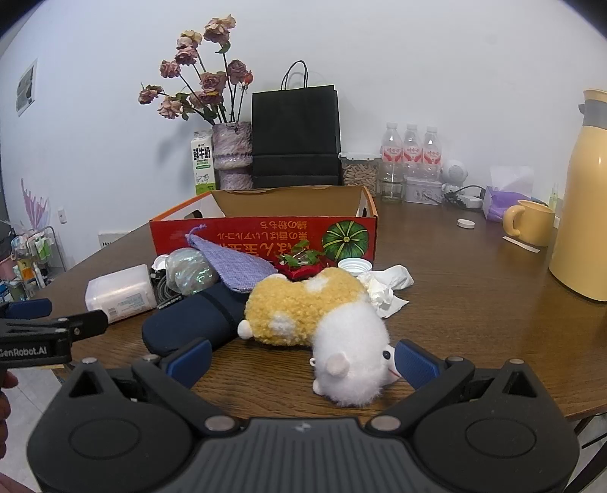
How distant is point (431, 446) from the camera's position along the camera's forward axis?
0.149ft

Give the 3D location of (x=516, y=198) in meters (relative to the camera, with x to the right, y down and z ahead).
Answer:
(0.533, -0.190, 0.548)

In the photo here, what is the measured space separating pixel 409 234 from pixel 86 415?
1.689 feet

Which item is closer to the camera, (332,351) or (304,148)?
(332,351)

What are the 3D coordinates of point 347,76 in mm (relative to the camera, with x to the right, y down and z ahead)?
(133, -612, 713)

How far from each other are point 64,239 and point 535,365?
6.895 feet

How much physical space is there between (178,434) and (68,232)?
190.4 cm

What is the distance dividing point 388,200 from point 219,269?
0.589m

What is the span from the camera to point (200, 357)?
0.370 ft

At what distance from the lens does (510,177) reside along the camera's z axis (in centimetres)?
55.0

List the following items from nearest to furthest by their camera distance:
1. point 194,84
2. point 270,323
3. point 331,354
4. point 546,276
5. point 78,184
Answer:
1. point 331,354
2. point 270,323
3. point 546,276
4. point 194,84
5. point 78,184

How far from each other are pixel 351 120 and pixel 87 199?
1.342m

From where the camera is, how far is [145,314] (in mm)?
294

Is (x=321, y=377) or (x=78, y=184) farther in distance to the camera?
(x=78, y=184)

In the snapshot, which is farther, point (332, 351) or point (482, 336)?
point (482, 336)

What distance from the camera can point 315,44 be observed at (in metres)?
0.676

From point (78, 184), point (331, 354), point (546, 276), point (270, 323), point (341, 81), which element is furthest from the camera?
point (78, 184)

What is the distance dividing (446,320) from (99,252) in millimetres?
648

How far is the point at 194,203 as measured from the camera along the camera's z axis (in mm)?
512

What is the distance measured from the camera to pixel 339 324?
19.4cm

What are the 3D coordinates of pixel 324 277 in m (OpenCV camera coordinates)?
(0.016, 0.003, 0.232)

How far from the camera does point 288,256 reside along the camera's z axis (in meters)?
0.309

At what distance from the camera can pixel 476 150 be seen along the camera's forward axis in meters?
0.718
